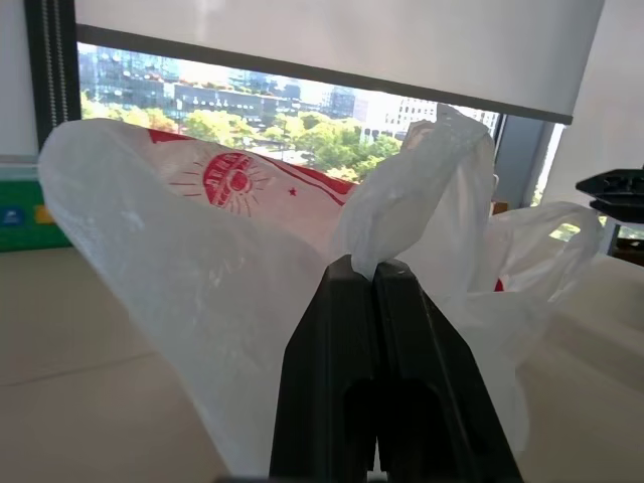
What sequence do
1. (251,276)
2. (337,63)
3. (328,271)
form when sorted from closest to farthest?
1. (328,271)
2. (251,276)
3. (337,63)

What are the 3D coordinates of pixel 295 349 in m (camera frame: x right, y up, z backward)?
(-0.005, -0.018, -0.069)

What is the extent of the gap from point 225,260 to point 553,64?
1362mm

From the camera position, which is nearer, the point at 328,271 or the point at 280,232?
the point at 328,271

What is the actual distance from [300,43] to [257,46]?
0.282 feet

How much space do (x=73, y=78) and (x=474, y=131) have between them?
0.578 meters

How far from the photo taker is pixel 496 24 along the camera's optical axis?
0.979m

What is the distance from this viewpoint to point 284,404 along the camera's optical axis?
0.062 metres

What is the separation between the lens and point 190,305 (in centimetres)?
12.0

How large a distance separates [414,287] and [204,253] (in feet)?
0.254

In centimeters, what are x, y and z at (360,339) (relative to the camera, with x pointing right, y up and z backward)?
(0.6, -1.6, -6.6)

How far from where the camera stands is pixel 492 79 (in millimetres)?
1051

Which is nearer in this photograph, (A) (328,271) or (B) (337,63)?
(A) (328,271)

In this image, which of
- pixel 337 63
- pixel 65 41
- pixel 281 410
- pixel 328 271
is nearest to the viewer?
pixel 281 410

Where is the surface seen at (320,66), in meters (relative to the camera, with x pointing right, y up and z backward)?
(-0.006, 0.354, -0.796)

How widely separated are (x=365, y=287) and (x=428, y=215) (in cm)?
2.7

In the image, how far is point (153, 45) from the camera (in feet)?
2.084

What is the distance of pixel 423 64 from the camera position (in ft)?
2.993

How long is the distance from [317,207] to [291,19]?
2.219 ft

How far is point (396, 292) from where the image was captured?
76 mm

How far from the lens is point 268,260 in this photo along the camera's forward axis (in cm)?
13.2

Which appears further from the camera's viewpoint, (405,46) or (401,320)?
(405,46)

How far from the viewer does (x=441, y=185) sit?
0.098m
